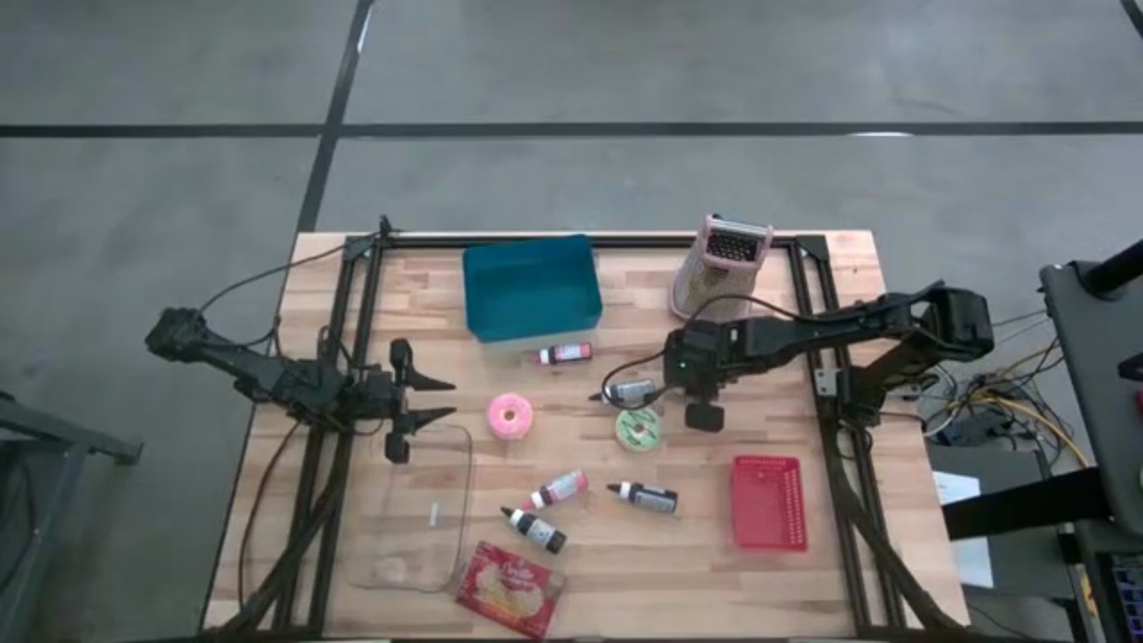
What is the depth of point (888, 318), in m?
0.680
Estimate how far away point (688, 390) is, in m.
0.976
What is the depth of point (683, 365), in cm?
85.4
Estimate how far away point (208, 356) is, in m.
0.856
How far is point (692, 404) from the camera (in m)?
0.940
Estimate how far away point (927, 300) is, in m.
0.719
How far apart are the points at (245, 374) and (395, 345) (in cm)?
22.3
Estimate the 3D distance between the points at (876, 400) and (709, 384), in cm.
25.1
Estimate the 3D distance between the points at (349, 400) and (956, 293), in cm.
83.1
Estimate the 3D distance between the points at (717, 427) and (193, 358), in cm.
86.4
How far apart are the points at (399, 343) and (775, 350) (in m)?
0.557
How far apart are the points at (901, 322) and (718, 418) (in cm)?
34.3
